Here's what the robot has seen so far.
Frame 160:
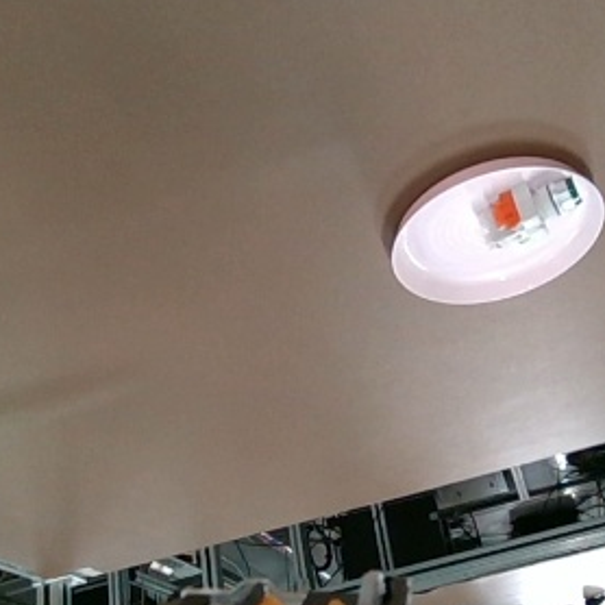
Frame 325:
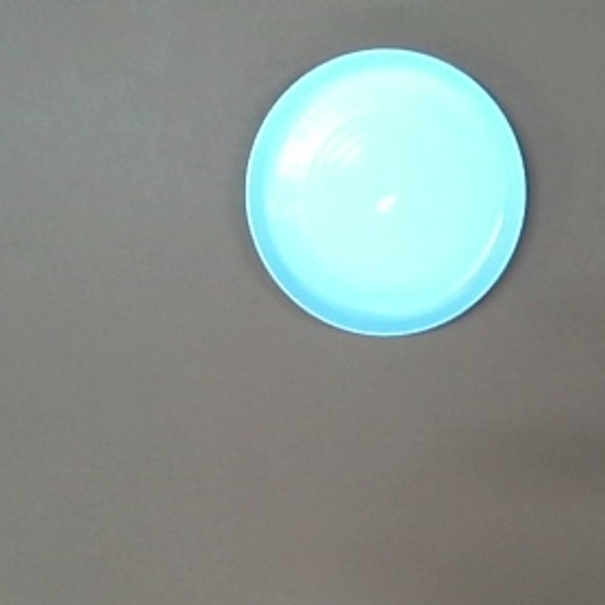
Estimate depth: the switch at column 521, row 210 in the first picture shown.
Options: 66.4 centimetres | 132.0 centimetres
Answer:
66.4 centimetres
